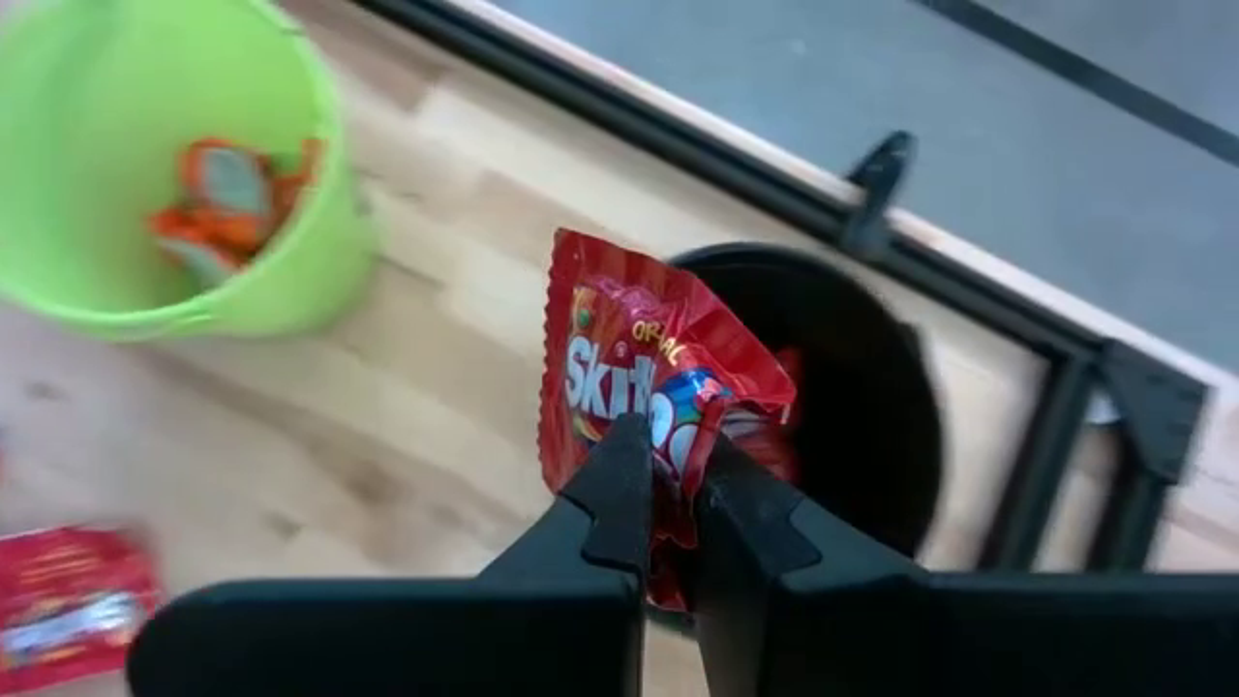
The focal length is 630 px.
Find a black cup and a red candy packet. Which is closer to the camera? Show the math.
Black cup: pixel (866, 436), depth ~ 27.6 cm
Red candy packet: pixel (707, 359), depth ~ 10.5 cm
Comparison: 10.5 < 27.6
Closer to the camera: red candy packet
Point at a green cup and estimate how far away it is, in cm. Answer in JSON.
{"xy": [136, 76], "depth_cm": 28.5}
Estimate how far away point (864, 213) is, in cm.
34.1
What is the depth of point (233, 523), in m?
0.320
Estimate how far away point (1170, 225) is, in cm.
132.1
